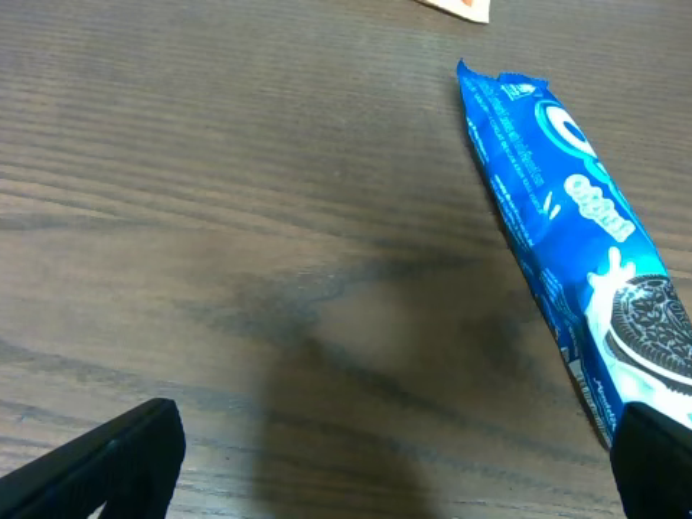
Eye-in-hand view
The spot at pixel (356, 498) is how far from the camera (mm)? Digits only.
173
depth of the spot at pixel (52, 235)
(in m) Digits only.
0.220
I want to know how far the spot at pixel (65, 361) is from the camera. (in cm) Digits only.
19.9
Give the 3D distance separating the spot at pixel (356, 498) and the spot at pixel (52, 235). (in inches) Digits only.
6.8
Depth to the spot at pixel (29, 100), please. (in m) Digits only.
0.249
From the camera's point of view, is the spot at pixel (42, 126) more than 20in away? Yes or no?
no
